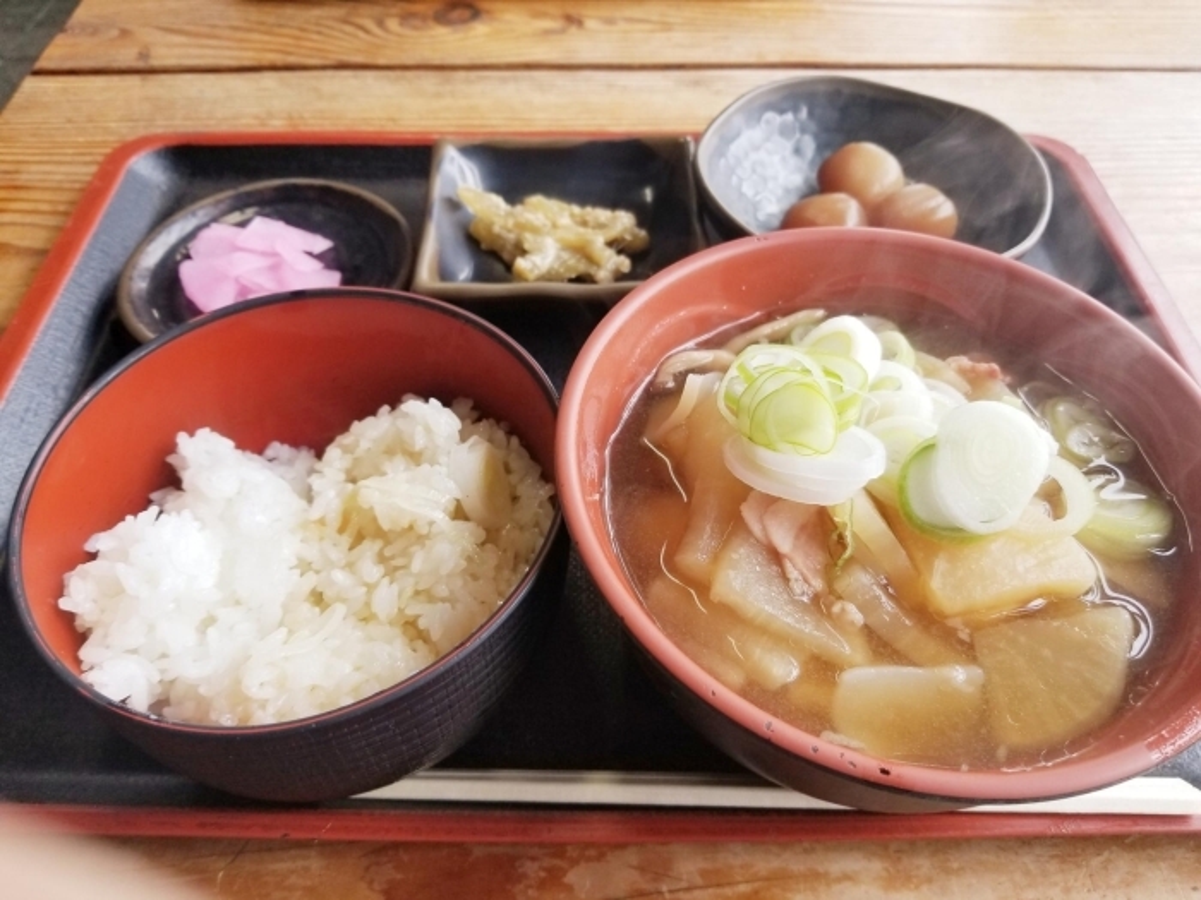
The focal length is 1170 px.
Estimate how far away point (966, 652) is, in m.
0.24
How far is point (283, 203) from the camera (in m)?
0.37
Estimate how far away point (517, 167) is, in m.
0.39
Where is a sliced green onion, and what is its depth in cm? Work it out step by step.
Location: (808, 468)
Edge pixels: (730, 470), (882, 467)
Size in pixels = √((882 - 730)² + (470 - 467)²) = 152 px
Physical size ≈ 3.1 cm
Depth = focal length · physical size / size in pixels = 1170 · 3.1 / 152 = 23.9 cm
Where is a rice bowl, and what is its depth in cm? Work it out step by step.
Location: (301, 570)
Edge pixels: (81, 648), (544, 484)
Size in pixels = √((544 - 81)² + (648 - 484)²) = 491 px
Physical size ≈ 11.0 cm
Depth = focal length · physical size / size in pixels = 1170 · 11.0 / 491 = 26.2 cm
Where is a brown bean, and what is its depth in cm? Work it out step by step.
Location: (826, 211)
Edge pixels: (784, 215), (863, 210)
Size in pixels = √((863 - 784)² + (215 - 210)²) = 79 px
Physical size ≈ 2.4 cm
Depth = focal length · physical size / size in pixels = 1170 · 2.4 / 79 = 35.5 cm
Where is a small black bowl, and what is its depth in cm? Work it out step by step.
Location: (893, 124)
Edge pixels: (700, 141), (1047, 175)
Size in pixels = √((1047 - 700)² + (175 - 141)²) = 349 px
Physical size ≈ 11.3 cm
Depth = focal length · physical size / size in pixels = 1170 · 11.3 / 349 = 37.9 cm
